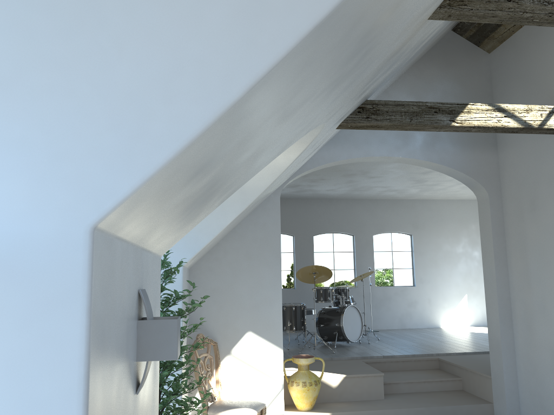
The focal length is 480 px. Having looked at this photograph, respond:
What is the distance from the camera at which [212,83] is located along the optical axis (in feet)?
3.25

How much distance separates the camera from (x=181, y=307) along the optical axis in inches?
159

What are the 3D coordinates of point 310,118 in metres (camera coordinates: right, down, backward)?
(0.16, -0.42, -2.24)

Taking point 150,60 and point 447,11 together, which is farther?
point 447,11

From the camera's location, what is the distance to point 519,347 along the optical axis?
554 centimetres

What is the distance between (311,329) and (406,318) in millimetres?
2180

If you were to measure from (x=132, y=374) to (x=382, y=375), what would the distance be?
5.23 meters

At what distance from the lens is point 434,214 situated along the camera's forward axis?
1122 cm

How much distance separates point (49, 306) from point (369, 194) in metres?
9.79

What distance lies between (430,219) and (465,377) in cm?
531

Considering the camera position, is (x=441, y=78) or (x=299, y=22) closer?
(x=299, y=22)

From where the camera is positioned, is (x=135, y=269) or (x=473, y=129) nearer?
(x=135, y=269)

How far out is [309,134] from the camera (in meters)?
3.51

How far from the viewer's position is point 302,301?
10.5 meters

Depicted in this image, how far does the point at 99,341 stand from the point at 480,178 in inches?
224

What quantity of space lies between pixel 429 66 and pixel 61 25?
227 inches

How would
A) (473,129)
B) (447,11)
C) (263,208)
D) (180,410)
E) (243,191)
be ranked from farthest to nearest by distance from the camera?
(263,208) > (473,129) > (243,191) > (180,410) > (447,11)

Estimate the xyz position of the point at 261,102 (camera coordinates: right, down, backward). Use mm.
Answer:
(-38, -259, -1188)

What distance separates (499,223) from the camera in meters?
5.82

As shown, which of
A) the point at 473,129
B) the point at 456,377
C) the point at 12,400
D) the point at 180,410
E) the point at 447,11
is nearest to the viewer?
the point at 12,400

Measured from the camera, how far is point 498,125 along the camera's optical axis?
15.1 ft

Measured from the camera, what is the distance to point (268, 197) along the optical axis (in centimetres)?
548

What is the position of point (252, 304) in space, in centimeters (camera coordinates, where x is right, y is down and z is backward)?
(-27, 107, -528)
